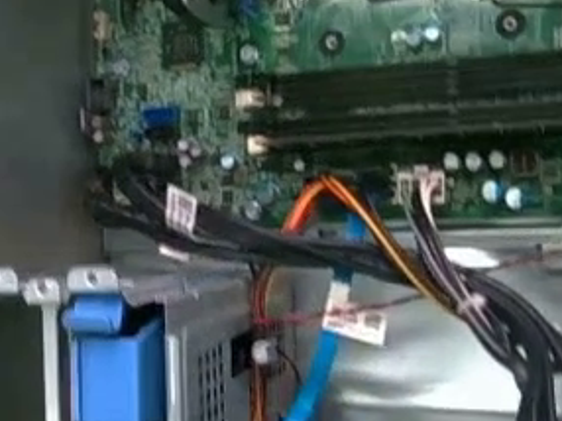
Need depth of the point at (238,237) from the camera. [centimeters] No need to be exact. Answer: 29
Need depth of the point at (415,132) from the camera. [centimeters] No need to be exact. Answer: 33
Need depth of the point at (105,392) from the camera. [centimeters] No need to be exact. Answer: 23
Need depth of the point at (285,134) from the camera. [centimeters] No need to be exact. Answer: 34
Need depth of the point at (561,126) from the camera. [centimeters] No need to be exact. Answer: 31
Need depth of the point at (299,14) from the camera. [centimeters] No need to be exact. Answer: 36
